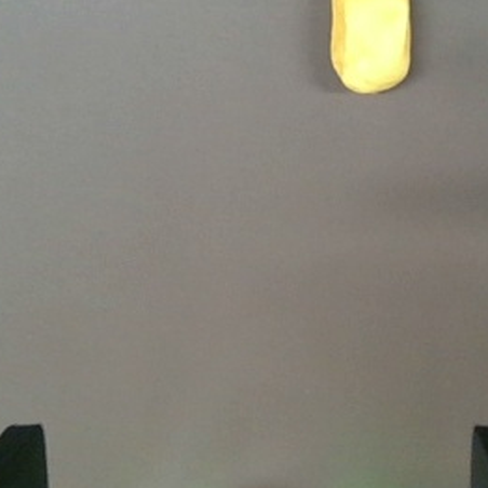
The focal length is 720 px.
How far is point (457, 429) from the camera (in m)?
0.663
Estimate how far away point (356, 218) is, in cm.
60.6
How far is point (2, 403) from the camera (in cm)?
68.0
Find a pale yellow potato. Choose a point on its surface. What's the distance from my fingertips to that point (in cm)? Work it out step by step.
Where the fingertips would meet: at (260, 474), depth: about 16.4 cm
Pale yellow potato: at (371, 6), depth: about 51.2 cm
Forward = object depth - fingertip depth = 51.2 - 16.4 = 34.8 cm
Right of the fingertips: about 5.7 cm
Down from the fingertips: about -20.1 cm
Total distance = sqrt(forward^2 + right^2 + down^2) = sqrt(34.8^2 + 5.7^2 + (-20.1)^2) = 40.6 cm
